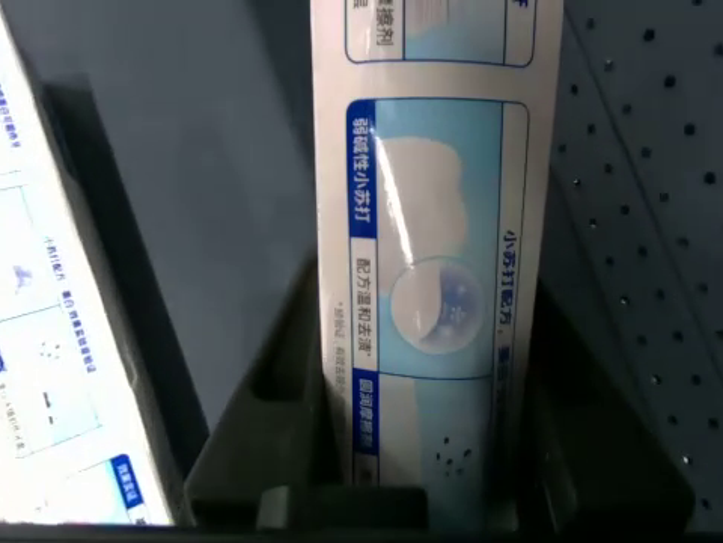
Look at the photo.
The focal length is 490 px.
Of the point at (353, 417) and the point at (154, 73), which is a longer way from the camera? The point at (154, 73), it's more distant.
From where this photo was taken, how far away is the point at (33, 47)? Depth: 237 mm.
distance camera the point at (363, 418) Somewhere near 85 mm.
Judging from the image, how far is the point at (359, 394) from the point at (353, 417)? Roughly 5 mm.
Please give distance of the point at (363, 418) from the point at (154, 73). Somewhere around 236 mm.
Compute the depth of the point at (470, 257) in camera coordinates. Its depth is about 75 mm.
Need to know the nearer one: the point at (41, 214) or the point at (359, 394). Closer: the point at (359, 394)
